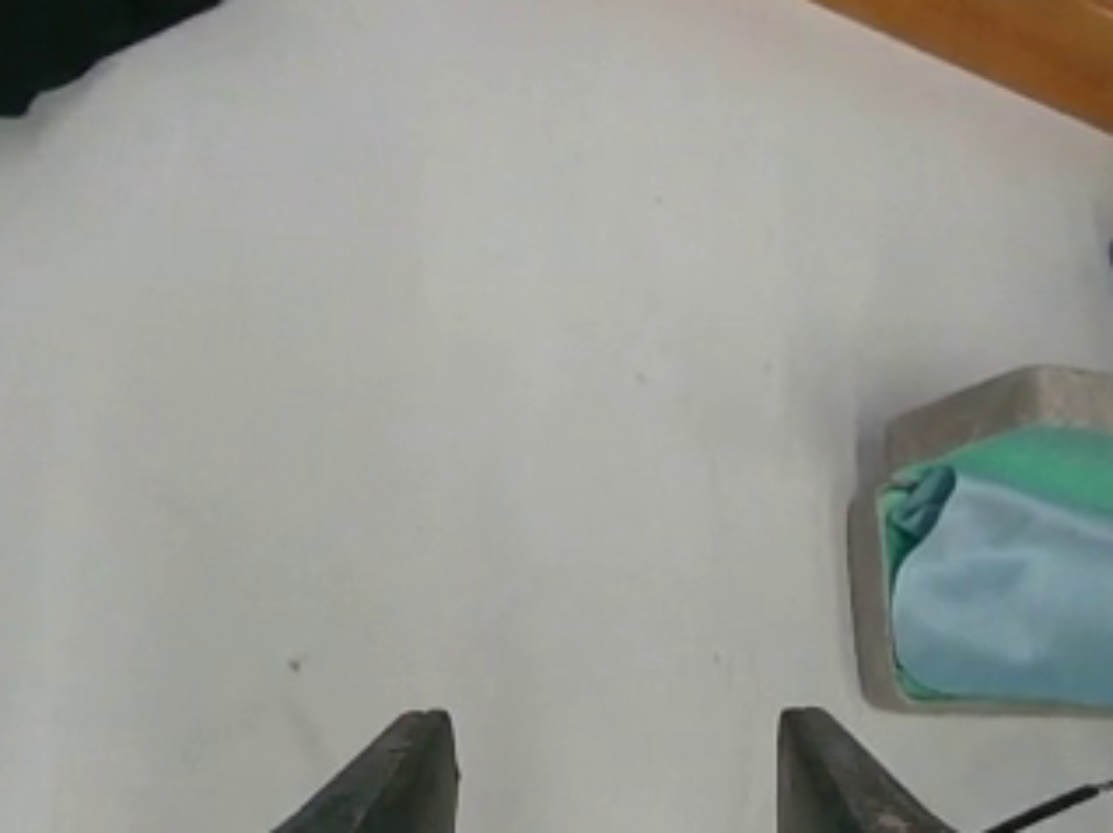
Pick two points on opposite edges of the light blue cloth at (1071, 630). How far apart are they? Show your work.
Physical size: about 5.9 cm
Endpoints: (1065, 703), (1081, 511)
Size in pixels = sqrt((1081 - 1065)^2 + (703 - 511)^2) = 193 px
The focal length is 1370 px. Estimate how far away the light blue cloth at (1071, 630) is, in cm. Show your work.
Distance = focal length * physical size / size in pixels = 1370 * 5.9 / 193 = 41.9 cm
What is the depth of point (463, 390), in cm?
36.0
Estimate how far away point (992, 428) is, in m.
0.350
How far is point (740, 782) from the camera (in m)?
0.371
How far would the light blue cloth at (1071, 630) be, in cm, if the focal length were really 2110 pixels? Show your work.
Distance = focal length * physical size / size in pixels = 2110 * 5.9 / 193 = 64.5 cm
